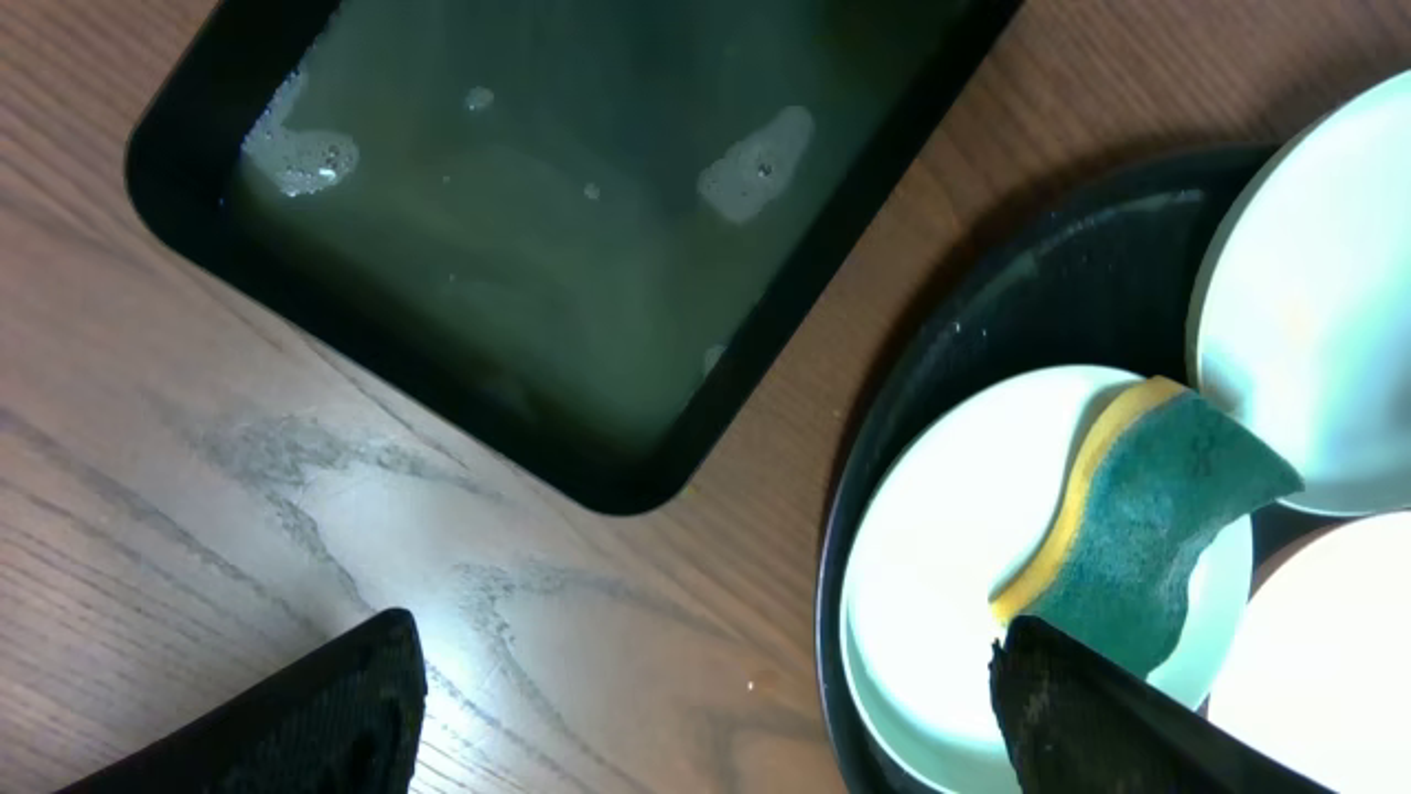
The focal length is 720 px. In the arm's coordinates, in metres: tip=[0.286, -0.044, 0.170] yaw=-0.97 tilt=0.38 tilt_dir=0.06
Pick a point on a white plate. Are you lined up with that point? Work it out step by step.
White plate: pixel (1301, 318)
Spot straight below the gripper: (611, 427)
Error right in the image ≈ 0.287 m
Error up in the image ≈ 0.042 m
Image right, in the arm's axes = (cos(yaw), sin(yaw)) = (cos(-0.97), sin(-0.97)) = (0.565, -0.825)
Image up, in the arm's axes = (-sin(yaw), cos(yaw)) = (0.825, 0.565)
Move = error right * image right + error up * image up = 0.287 * (0.565, -0.825) + 0.042 * (0.825, 0.565) = (0.197, -0.213) m
Target = tip + move = (0.286, -0.044) + (0.197, -0.213) = (0.483, -0.257) m
Distance to move = sqrt(0.197^2 + (-0.213)^2) = 0.290 m
Lined up (within 0.02 m)? 0.290 >= 0.02, so no
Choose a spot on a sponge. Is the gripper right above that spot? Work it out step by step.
Sponge: pixel (1173, 473)
Spot straight below the gripper: (611, 427)
Error right in the image ≈ 0.199 m
Error up in the image ≈ -0.013 m
Image right, in the arm's axes = (cos(yaw), sin(yaw)) = (cos(-0.97), sin(-0.97)) = (0.565, -0.825)
Image up, in the arm's axes = (-sin(yaw), cos(yaw)) = (0.825, 0.565)
Move = error right * image right + error up * image up = 0.199 * (0.565, -0.825) + (-0.013) * (0.825, 0.565) = (0.102, -0.172) m
Target = tip + move = (0.286, -0.044) + (0.102, -0.172) = (0.388, -0.216) m
Distance to move = sqrt(0.102^2 + (-0.172)^2) = 0.200 m
Lined up (within 0.02 m)? 0.200 >= 0.02, so no
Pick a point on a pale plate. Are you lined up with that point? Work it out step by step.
Pale plate: pixel (1310, 698)
Spot straight below the gripper: (611, 427)
Error right in the image ≈ 0.326 m
Error up in the image ≈ -0.136 m
Image right, in the arm's axes = (cos(yaw), sin(yaw)) = (cos(-0.97), sin(-0.97)) = (0.565, -0.825)
Image up, in the arm's axes = (-sin(yaw), cos(yaw)) = (0.825, 0.565)
Move = error right * image right + error up * image up = 0.326 * (0.565, -0.825) + (-0.136) * (0.825, 0.565) = (0.072, -0.346) m
Target = tip + move = (0.286, -0.044) + (0.072, -0.346) = (0.358, -0.390) m
Distance to move = sqrt(0.072^2 + (-0.346)^2) = 0.353 m
Lined up (within 0.02 m)? 0.353 >= 0.02, so no
